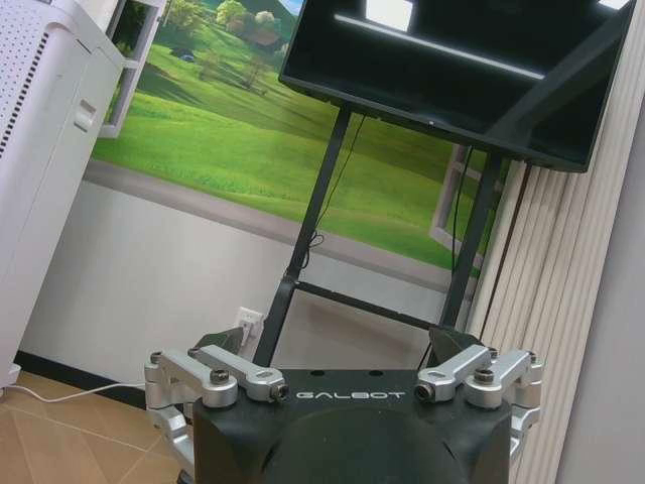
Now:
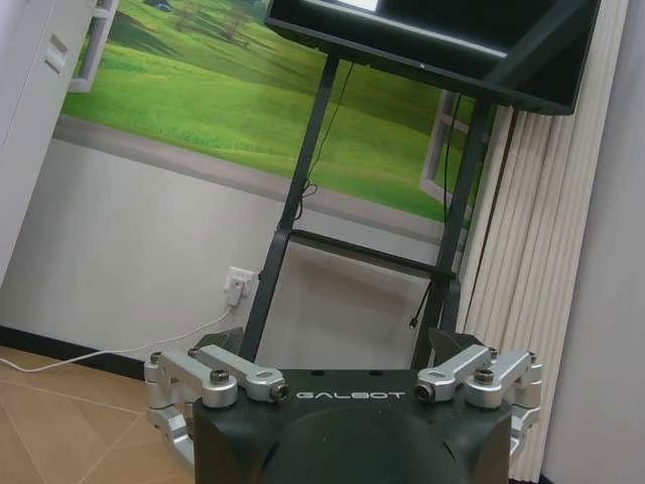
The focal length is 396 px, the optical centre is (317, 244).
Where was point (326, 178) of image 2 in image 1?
[335, 224]
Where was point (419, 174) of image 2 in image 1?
[430, 222]
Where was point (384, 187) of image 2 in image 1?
[393, 233]
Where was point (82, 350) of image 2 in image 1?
[101, 381]
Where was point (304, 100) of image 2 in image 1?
[318, 147]
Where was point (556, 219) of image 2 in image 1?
[568, 275]
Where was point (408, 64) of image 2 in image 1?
[417, 120]
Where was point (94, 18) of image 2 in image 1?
[125, 69]
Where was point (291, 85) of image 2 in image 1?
[306, 132]
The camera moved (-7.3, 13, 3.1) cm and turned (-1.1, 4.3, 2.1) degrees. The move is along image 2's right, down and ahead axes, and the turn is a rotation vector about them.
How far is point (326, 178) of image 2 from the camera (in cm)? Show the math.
Same point in image 1: (335, 224)
Lens distortion: small
Without the rotation = (335, 224) rotated by (1.1, -4.3, -2.1) degrees = (304, 216)
Parallax in y = 216 - 178 = 38 px
Pixels from centre = 216 - 244 = -28 px
Depth = (focal length * move down - pixels from centre * move ahead) / parallax = (396 * 13 - (-28) * 3.1) / 38 = (5148 - (-86.8)) / 38 = 5234.8 / 38 = 137.8 cm
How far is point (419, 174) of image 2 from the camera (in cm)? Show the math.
Same point in image 1: (430, 222)
Lens distortion: small
Without the rotation = (430, 222) rotated by (1.1, -4.3, -2.1) degrees = (398, 211)
Parallax in y = 211 - 174 = 37 px
Pixels from centre = 211 - 244 = -33 px
Depth = (focal length * move down - pixels from centre * move ahead) / parallax = (396 * 13 - (-33) * 3.1) / 37 = (5148 - (-102.3)) / 37 = 5250.3 / 37 = 141.9 cm
